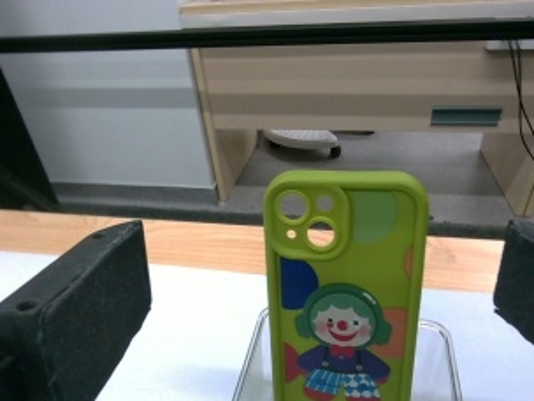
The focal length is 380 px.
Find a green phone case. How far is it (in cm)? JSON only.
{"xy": [343, 292], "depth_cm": 19.0}
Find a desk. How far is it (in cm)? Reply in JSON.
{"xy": [410, 80], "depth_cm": 120.9}
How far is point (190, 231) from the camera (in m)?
0.436
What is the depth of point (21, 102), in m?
1.503
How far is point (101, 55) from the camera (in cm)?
133.2
